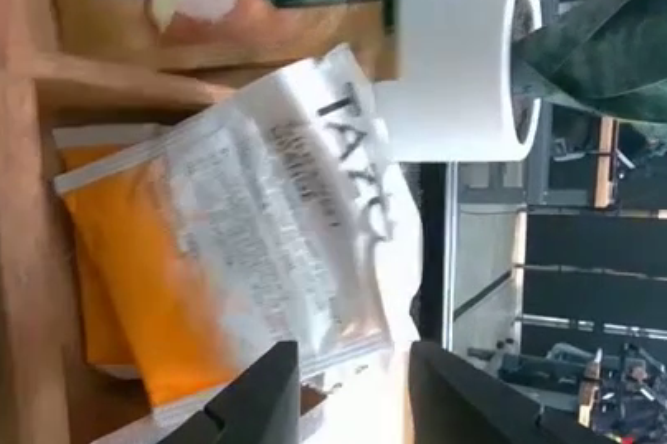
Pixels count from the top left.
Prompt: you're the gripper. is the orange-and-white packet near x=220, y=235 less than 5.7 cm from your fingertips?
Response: Yes

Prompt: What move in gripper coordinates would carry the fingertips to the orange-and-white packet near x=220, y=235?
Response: Left: 3.1 cm / up: 2.1 cm / forward: 1.8 cm

